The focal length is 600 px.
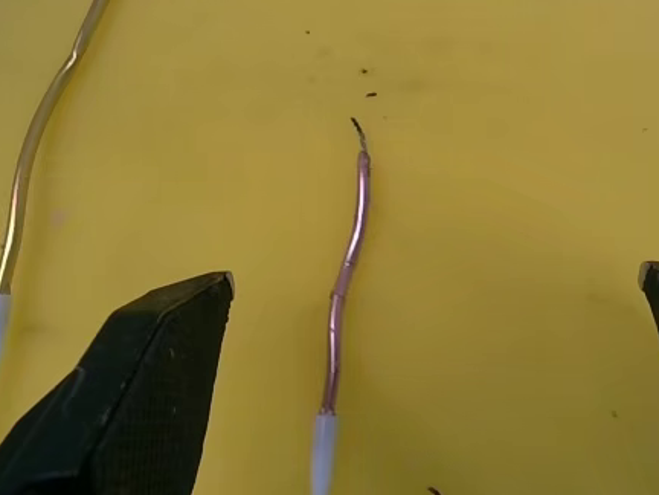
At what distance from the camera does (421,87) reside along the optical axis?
0.159 metres

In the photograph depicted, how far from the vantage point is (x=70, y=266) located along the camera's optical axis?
0.498 ft

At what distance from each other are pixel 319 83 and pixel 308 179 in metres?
0.028

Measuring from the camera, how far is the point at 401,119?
0.514 feet

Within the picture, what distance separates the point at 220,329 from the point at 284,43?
0.304ft

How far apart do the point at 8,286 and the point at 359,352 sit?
0.085m

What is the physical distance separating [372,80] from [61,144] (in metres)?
0.083

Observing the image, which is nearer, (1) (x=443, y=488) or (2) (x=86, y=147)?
(1) (x=443, y=488)

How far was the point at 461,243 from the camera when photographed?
147 mm

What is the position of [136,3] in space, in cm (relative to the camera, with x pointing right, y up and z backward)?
(-5.4, 6.8, -16.8)

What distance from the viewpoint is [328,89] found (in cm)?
16.0

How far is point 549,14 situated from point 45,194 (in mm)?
146

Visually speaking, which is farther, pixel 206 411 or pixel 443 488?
pixel 443 488

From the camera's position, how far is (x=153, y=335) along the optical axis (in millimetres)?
75

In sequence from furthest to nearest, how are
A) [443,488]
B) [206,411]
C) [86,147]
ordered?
[86,147] > [443,488] > [206,411]

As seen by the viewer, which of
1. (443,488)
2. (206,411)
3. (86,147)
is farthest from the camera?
(86,147)

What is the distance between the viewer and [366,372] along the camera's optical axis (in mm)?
140

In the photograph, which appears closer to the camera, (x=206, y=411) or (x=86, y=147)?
(x=206, y=411)

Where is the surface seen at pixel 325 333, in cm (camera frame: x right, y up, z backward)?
(-0.1, -2.0, -14.3)

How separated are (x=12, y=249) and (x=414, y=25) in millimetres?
119

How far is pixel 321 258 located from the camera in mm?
148

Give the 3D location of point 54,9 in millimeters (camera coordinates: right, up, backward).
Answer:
(-76, 66, -169)

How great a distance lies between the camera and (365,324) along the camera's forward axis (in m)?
0.143
